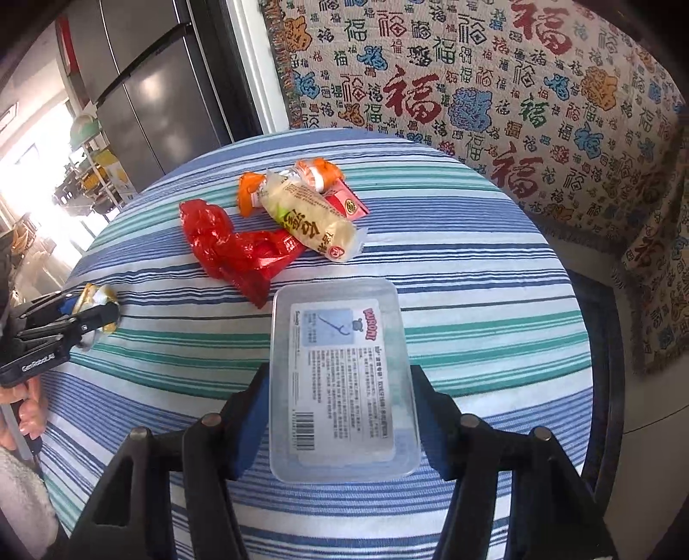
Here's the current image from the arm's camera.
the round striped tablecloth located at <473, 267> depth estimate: 19.0 centimetres
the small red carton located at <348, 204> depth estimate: 21.4 centimetres
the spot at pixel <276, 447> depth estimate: 9.0 centimetres
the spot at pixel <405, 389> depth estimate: 10.0 centimetres
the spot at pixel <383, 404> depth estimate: 9.7 centimetres
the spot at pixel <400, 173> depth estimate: 27.0 centimetres
